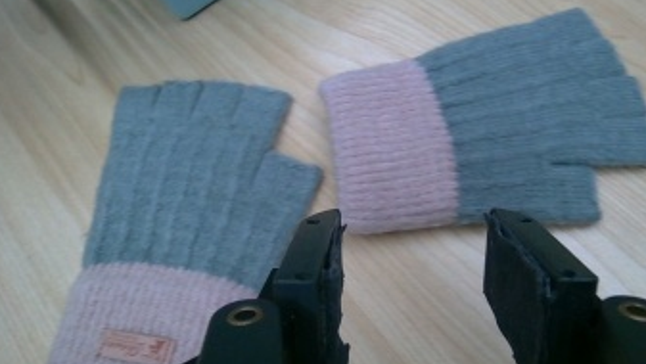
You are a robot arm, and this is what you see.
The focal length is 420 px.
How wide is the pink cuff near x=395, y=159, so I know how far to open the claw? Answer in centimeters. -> 5.1 centimeters
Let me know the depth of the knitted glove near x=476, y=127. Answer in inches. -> 7.5 inches
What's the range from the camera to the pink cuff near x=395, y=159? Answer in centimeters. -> 18.3 centimeters
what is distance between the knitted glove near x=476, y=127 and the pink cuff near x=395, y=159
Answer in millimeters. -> 41 millimeters
